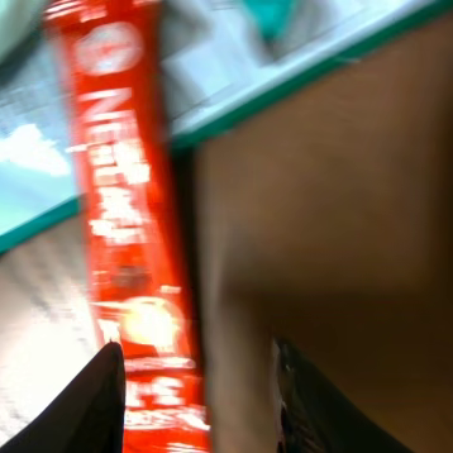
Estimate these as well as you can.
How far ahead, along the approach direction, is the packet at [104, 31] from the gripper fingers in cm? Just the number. 6.1
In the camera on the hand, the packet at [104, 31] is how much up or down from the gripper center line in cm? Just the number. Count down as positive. -7.3
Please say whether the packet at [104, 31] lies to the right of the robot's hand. no
